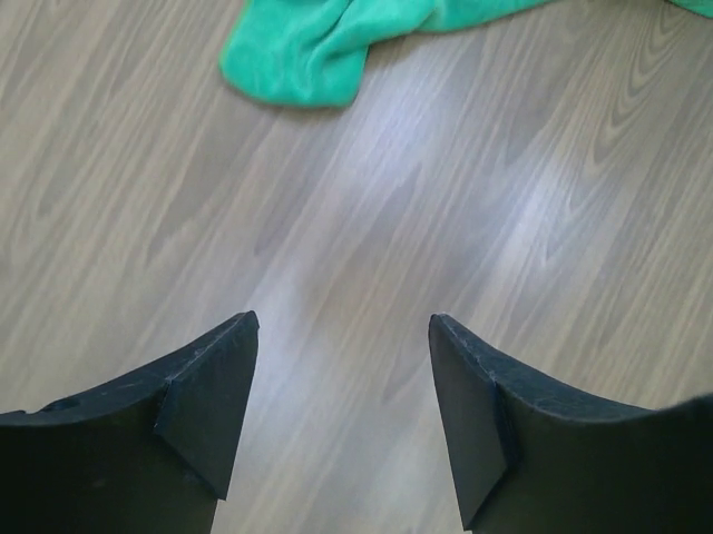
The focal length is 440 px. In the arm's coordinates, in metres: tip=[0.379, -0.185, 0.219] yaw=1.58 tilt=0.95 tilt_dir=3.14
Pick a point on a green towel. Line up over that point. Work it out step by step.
Green towel: pixel (295, 52)
Going straight down, the gripper lands at: (351, 309)
Offset right in the picture ≈ -0.040 m
Offset up in the picture ≈ 0.198 m
Picture right, in the arm's axes = (cos(yaw), sin(yaw)) = (cos(1.58), sin(1.58)) = (-0.009, 1.000)
Picture up, in the arm's axes = (-sin(yaw), cos(yaw)) = (-1.000, -0.009)
Move = offset right · picture right + offset up · picture up = -0.040 · (-0.009, 1.000) + 0.198 · (-1.000, -0.009) = (-0.198, -0.042) m
Target = tip + move = (0.379, -0.185) + (-0.198, -0.042) = (0.181, -0.227) m
Distance to move = √((-0.198)² + (-0.042)²) = 0.202 m
Already lined up (within 0.02 m)? 0.202 ≥ 0.02, so no
